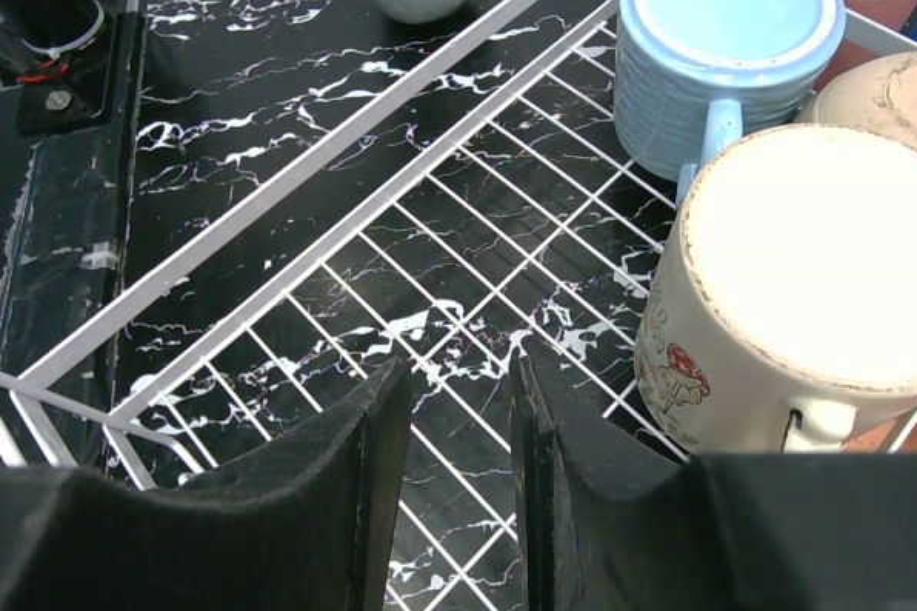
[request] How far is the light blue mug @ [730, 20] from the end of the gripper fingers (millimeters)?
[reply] 220
